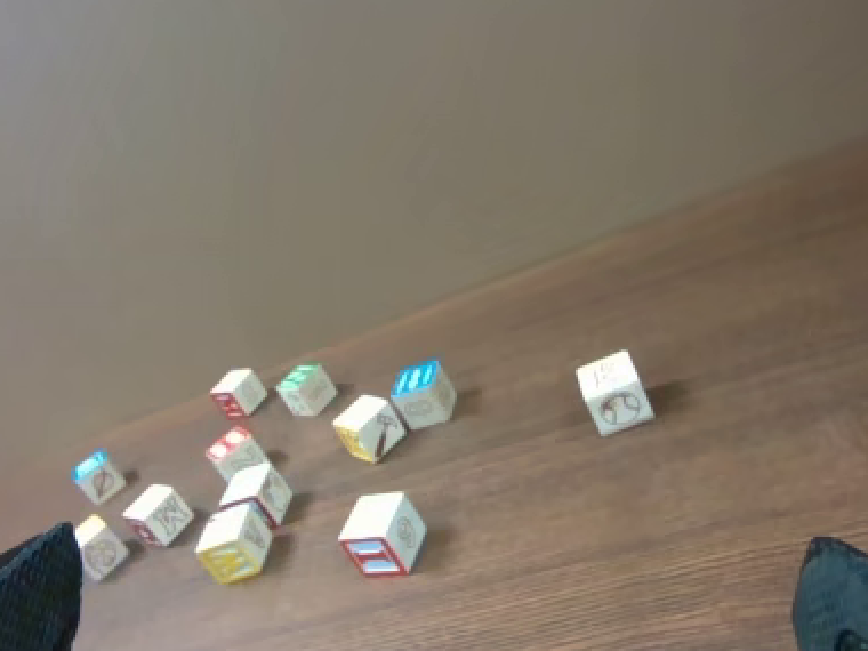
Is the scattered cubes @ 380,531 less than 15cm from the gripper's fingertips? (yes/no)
no

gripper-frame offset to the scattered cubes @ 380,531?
left 3.0cm, down 18.5cm, forward 21.4cm

